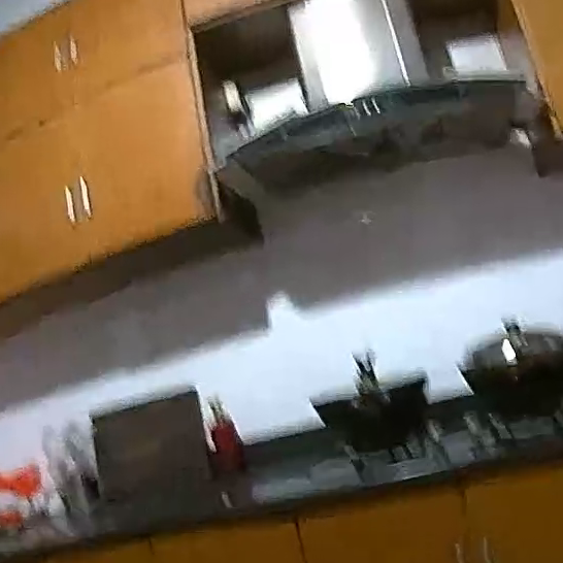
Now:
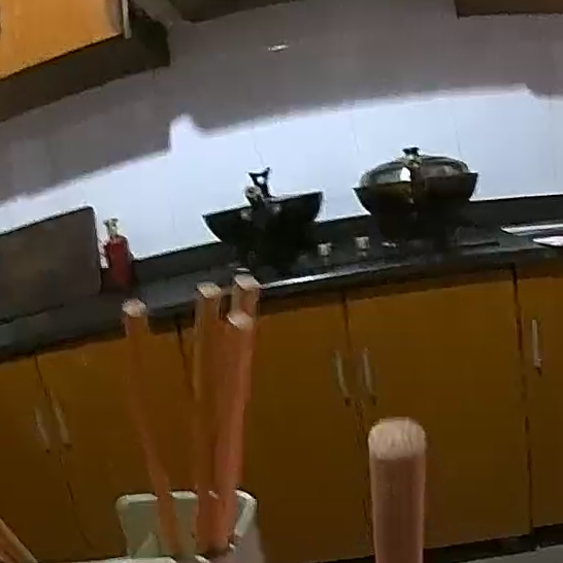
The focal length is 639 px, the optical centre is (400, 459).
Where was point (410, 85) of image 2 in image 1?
[502, 253]
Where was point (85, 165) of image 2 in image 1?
[185, 342]
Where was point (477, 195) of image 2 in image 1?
out of view
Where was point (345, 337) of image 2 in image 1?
[465, 526]
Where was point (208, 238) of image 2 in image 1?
[317, 423]
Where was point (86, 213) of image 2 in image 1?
[190, 397]
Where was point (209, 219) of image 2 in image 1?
[318, 406]
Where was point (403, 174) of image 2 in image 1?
[507, 353]
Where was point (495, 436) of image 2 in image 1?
out of view
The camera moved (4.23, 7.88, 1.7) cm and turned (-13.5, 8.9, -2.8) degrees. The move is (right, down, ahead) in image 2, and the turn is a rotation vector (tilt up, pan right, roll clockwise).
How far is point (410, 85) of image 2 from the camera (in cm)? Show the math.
In image 1: (502, 253)
Lens distortion: too large to triangulate
Estimated depth ≈ 165.4 cm
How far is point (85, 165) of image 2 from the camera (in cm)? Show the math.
In image 1: (185, 342)
Lens distortion: too large to triangulate
Estimated depth ≈ 167.7 cm
